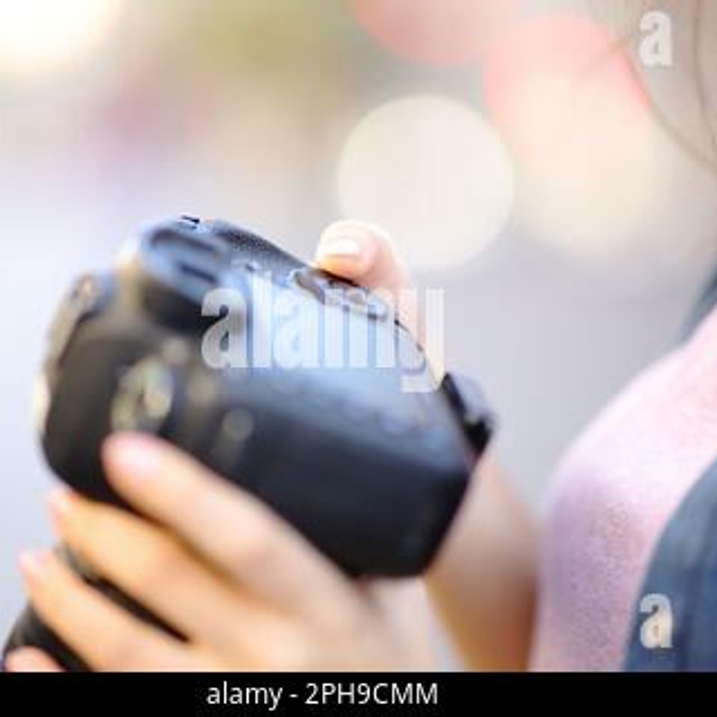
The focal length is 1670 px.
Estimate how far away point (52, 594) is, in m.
0.525
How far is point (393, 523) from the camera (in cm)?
48.9
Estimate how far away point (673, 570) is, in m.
0.565
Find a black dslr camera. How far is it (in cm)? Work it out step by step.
Location: (261, 397)
Opposite edges: (54, 326), (471, 469)
Size in the image = sqrt((471 - 54)^2 + (469 - 326)^2) = 441 px
True size: about 13.0 cm
Depth = focal length * true size / size in the image = 1670 * 13.0 / 441 = 49.2 cm
